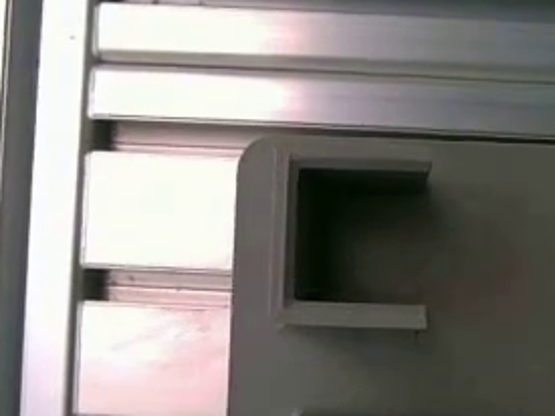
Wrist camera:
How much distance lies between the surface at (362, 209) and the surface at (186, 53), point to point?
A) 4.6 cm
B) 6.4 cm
B) 6.4 cm

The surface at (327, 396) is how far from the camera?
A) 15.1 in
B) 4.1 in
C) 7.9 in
C) 7.9 in

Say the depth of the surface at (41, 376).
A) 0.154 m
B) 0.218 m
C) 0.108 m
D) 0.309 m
B) 0.218 m

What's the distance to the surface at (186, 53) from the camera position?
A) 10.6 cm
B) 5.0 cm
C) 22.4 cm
C) 22.4 cm

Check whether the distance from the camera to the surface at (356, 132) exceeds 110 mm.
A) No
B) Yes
B) Yes

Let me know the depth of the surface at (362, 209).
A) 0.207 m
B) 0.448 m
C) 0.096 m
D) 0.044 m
A) 0.207 m

